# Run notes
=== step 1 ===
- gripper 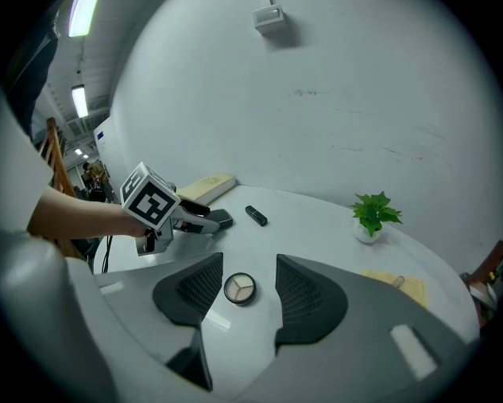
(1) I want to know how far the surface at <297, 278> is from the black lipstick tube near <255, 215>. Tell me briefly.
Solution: The distance is about 23.6 cm.
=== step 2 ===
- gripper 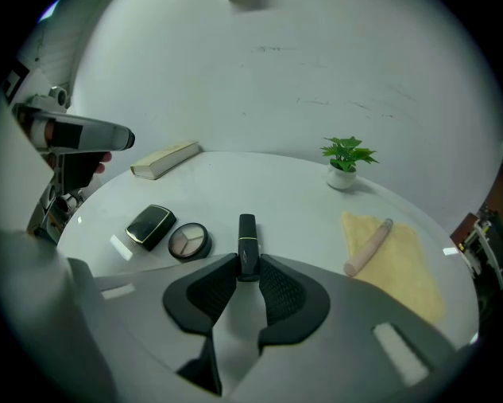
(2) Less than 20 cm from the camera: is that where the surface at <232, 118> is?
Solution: No.
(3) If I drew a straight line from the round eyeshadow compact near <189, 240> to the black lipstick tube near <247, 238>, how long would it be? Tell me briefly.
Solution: I'd say 6.9 cm.
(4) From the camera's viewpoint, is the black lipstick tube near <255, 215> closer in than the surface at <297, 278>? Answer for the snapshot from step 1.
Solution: No.
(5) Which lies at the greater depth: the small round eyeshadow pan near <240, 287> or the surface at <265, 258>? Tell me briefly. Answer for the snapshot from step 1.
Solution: the surface at <265, 258>
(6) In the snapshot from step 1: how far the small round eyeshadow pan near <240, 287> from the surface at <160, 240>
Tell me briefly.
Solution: Roughly 15.5 cm.
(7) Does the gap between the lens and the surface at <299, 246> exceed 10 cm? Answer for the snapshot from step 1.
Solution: Yes.
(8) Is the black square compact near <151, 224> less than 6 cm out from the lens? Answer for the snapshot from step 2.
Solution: No.
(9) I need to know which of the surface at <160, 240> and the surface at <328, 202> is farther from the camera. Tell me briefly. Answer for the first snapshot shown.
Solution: The surface at <328, 202> is further.
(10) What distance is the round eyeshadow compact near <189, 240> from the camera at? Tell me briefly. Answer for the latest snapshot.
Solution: It's 12.8 cm away.
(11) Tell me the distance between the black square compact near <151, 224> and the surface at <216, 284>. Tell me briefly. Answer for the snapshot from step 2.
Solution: Just about 13.6 cm.
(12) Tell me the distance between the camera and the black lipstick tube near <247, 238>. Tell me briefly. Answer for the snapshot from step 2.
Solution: The black lipstick tube near <247, 238> sits about 12.2 cm away.
